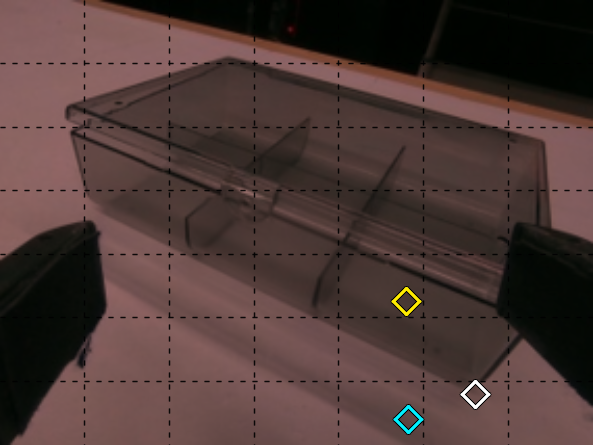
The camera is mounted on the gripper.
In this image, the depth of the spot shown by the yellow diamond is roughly thirteen centimetres.
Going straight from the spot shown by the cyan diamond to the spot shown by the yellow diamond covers four centimetres.
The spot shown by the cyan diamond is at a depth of fourteen centimetres.
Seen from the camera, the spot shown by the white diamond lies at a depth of fifteen centimetres.
